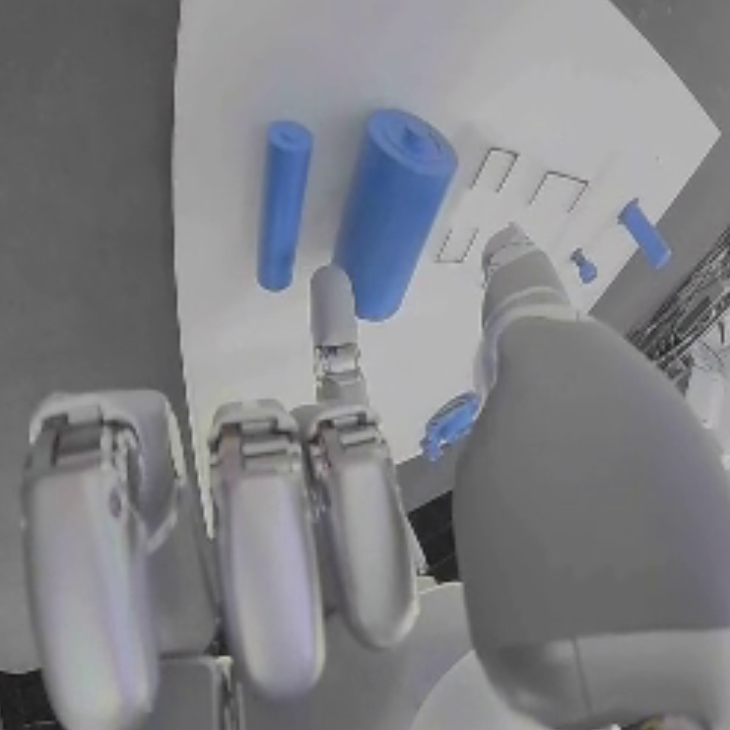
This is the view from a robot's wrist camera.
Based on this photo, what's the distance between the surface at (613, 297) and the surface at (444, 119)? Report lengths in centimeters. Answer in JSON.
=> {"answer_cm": 35.9}
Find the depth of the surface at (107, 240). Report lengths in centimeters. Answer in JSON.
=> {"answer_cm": 12.5}
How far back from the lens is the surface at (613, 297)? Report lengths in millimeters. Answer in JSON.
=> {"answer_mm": 395}
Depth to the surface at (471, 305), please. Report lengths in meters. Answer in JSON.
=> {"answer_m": 0.256}
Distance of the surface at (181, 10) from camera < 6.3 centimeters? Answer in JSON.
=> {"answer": false}
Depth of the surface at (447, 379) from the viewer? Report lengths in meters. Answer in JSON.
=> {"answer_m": 0.327}
